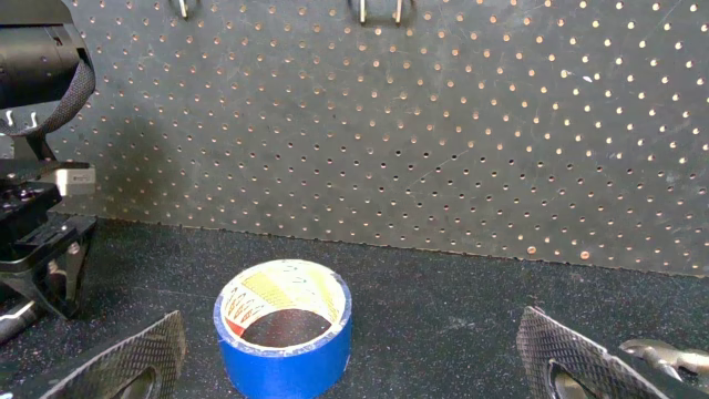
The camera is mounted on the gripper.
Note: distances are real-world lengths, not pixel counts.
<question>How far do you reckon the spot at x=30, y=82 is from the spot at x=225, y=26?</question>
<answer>approx 149 millimetres</answer>
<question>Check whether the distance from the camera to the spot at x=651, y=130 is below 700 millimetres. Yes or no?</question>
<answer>yes</answer>
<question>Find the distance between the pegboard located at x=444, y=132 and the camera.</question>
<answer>Roughly 320 millimetres.</answer>
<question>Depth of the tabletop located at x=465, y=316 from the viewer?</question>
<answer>I'd estimate 292 millimetres.</answer>
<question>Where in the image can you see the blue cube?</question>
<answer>I don't see any blue cube in this image.</answer>
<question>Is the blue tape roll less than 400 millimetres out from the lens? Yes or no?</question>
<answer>yes</answer>
